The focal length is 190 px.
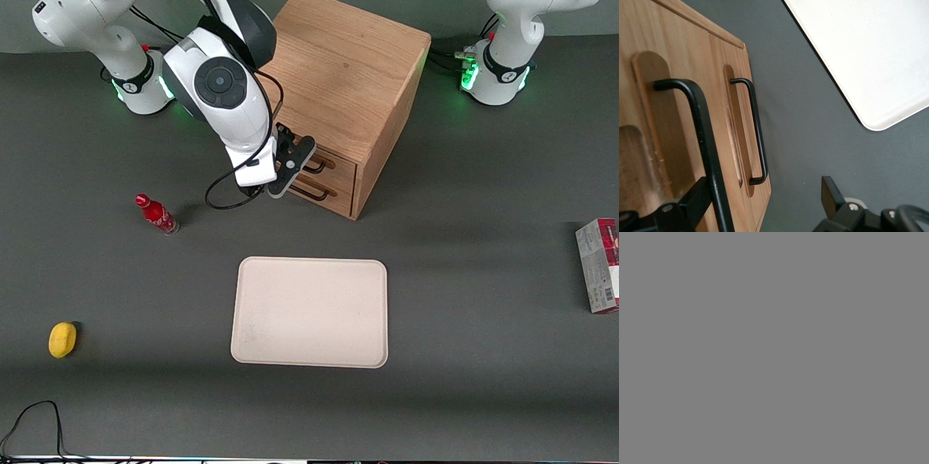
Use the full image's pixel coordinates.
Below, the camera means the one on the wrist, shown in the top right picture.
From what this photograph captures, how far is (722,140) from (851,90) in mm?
273

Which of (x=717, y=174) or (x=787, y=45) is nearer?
(x=717, y=174)

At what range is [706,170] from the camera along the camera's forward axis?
134 millimetres

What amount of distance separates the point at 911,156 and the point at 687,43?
447mm

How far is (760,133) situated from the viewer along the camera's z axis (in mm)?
287

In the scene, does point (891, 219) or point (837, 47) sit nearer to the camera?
point (891, 219)

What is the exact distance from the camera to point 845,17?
35.1 centimetres

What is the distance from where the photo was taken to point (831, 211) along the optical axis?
10.8 cm

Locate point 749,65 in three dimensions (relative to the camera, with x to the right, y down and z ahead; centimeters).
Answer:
(-5.6, -10.9, 39.9)

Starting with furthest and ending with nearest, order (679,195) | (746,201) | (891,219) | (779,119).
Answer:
(779,119) > (746,201) > (679,195) > (891,219)

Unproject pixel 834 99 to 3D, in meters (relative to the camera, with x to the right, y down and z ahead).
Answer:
(0.120, -0.034, 0.386)

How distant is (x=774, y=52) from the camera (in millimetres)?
385

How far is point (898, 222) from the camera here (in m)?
0.083

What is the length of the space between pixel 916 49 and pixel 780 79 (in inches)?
10.25

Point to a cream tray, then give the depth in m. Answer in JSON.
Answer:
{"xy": [871, 53], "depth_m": 0.356}

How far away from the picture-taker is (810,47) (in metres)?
0.373

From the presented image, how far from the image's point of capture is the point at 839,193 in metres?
0.112

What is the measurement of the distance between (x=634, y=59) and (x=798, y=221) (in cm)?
47.0
